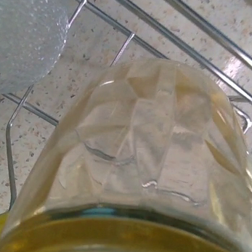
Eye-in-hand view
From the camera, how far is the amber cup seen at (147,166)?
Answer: Roughly 2.5 inches
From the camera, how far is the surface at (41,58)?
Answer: Roughly 4.5 inches
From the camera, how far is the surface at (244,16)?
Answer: Roughly 7.1 inches
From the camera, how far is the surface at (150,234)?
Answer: Roughly 2.1 inches
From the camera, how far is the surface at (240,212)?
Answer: Roughly 2.5 inches
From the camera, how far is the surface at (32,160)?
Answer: Roughly 7.4 inches
